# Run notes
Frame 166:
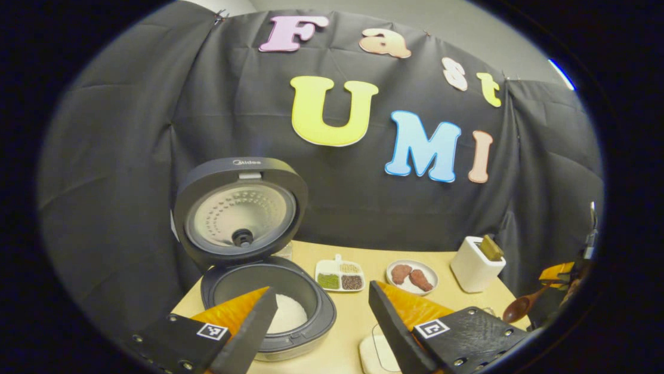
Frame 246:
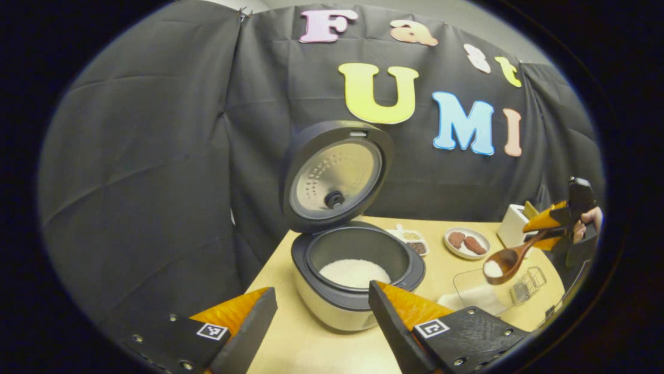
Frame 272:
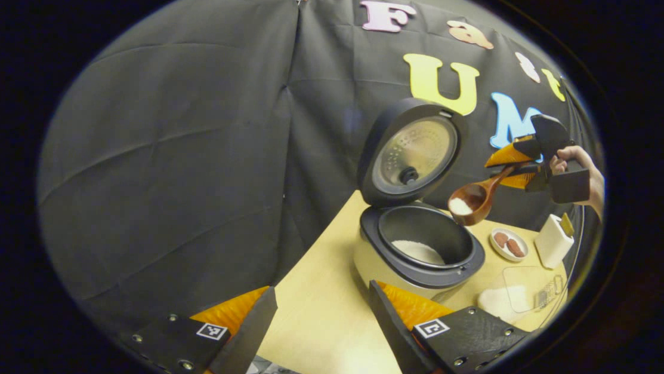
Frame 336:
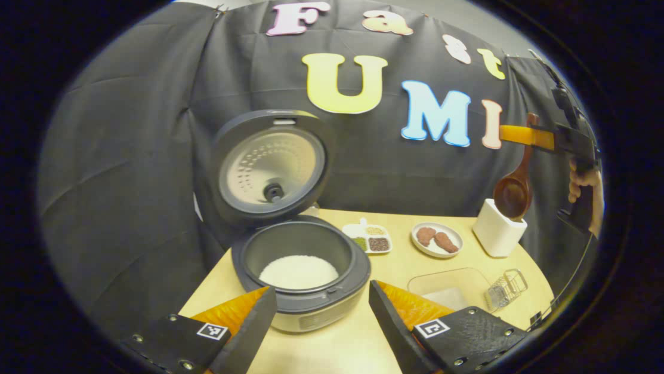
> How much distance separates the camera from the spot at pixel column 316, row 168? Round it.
41 centimetres from the camera.
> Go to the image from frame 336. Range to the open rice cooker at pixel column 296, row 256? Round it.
Looks like 45 centimetres.
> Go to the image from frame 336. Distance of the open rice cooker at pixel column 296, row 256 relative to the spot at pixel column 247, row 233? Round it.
About 15 centimetres.
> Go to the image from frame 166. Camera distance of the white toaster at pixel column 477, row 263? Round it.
47 centimetres, roughly.
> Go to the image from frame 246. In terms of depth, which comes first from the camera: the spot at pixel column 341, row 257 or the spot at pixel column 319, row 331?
The nearer one is the spot at pixel column 319, row 331.
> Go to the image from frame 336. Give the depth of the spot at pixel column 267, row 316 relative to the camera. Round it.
Its depth is about 10 centimetres.
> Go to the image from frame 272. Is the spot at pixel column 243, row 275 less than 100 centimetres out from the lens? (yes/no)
yes
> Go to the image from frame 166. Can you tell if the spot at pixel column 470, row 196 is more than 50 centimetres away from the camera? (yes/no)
yes
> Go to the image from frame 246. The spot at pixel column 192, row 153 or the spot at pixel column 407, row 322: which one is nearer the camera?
The spot at pixel column 407, row 322 is closest.
